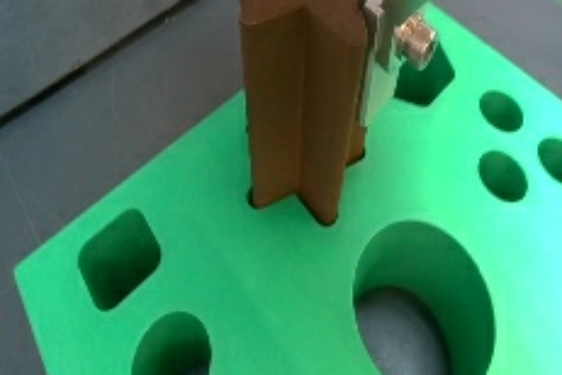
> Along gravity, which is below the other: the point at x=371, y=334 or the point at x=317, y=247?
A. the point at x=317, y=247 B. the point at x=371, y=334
B
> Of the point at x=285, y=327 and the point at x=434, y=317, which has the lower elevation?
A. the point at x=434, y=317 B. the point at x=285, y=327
A
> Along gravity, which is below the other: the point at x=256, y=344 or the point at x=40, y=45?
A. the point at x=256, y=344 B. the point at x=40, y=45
B
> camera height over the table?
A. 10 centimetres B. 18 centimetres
B
